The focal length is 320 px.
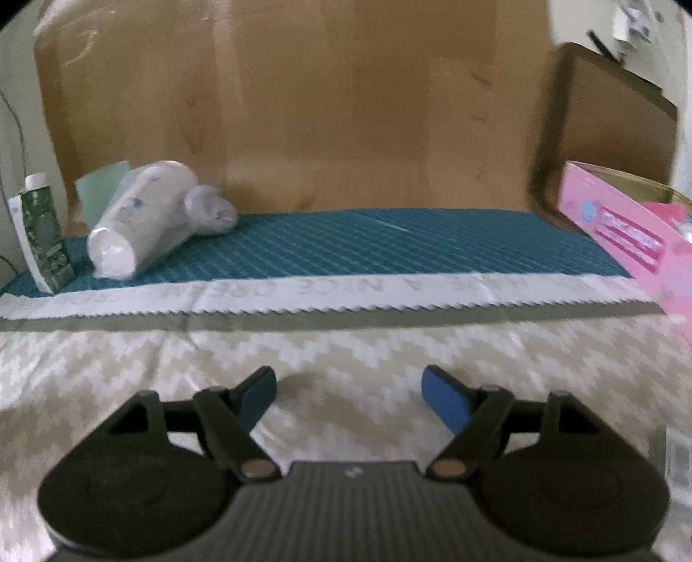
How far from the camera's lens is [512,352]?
0.165m

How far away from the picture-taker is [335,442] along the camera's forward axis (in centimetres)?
12.9

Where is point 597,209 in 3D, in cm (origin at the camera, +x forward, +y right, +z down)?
(27.5, 27.6, -9.8)

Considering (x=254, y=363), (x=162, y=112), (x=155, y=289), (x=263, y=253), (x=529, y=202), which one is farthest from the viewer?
(x=529, y=202)

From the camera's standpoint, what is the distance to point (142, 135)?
32.7 centimetres

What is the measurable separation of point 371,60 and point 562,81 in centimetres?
25.9

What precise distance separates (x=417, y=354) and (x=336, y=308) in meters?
0.061

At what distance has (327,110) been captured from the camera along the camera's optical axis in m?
0.336

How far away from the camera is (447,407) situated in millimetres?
116

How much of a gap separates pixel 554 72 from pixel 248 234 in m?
0.441

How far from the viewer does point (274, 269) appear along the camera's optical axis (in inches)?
9.66

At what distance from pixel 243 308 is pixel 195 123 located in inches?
11.48

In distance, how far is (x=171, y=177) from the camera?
0.285 m

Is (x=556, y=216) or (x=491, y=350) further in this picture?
(x=556, y=216)

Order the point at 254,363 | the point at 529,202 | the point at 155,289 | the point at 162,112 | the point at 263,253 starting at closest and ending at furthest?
1. the point at 254,363
2. the point at 155,289
3. the point at 263,253
4. the point at 162,112
5. the point at 529,202

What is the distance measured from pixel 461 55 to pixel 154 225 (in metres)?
0.389

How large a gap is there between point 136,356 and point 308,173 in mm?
299

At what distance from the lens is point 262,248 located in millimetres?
277

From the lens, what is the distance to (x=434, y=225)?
311mm

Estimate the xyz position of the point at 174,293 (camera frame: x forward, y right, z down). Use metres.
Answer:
(0.220, -0.138, -0.002)

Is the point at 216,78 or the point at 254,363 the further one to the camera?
the point at 216,78

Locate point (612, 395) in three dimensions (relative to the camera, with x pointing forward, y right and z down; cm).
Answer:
(13.1, 14.7, 5.6)

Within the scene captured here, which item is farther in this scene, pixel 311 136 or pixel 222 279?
pixel 311 136
